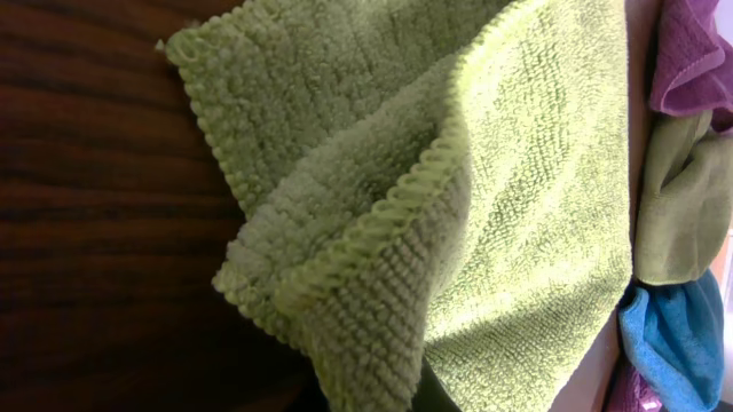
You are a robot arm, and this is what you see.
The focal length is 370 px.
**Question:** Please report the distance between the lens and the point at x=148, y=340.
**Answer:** 62 mm

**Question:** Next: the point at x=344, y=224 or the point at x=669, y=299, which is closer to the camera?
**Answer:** The point at x=344, y=224

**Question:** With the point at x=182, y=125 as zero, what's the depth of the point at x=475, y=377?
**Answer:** 63 mm

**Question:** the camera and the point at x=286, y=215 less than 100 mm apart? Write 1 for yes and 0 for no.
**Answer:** 1

